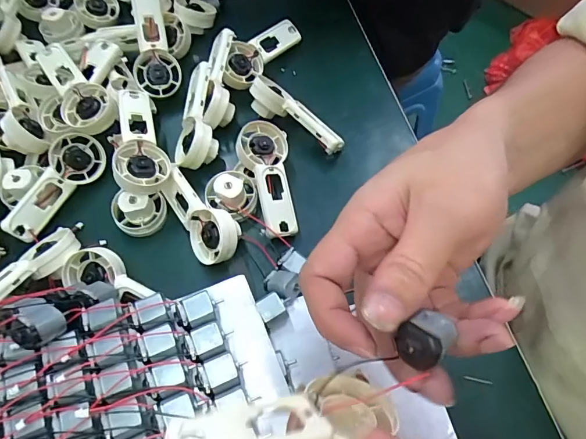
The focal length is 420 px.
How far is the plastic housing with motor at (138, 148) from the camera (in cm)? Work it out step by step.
Opposite edges: (144, 92), (135, 194)
True size ≈ 7.9 cm
Apparent size = sqrt((144 - 135)^2 + (194 - 92)^2) = 102 px
Depth = focal length * true size / apparent size = 420 * 7.9 / 102 = 32.5 cm
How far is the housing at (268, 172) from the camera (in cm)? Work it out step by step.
Opposite edges: (258, 120), (273, 238)
True size ≈ 9.2 cm
Apparent size = sqrt((273 - 258)^2 + (238 - 120)^2) = 119 px
Depth = focal length * true size / apparent size = 420 * 9.2 / 119 = 32.5 cm
